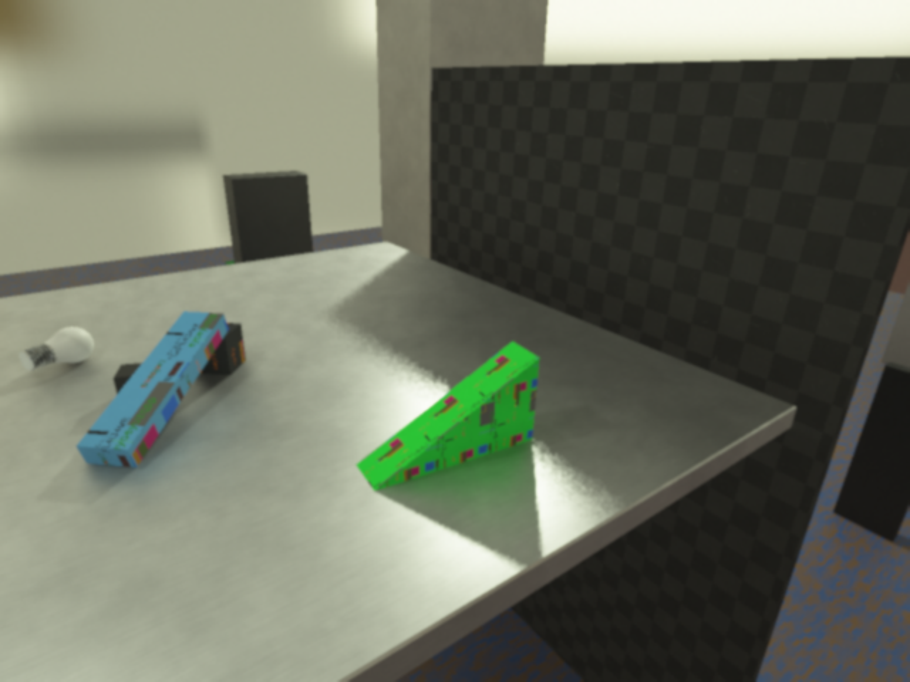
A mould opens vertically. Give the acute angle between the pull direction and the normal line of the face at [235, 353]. 90°.
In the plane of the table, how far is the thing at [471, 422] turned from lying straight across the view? 30°.
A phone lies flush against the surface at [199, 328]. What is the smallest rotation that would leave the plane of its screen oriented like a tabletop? 15°.
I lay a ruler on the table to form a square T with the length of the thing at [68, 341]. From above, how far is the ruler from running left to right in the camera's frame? 27°.
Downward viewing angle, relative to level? 23°.
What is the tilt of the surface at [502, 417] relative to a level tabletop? 90°.
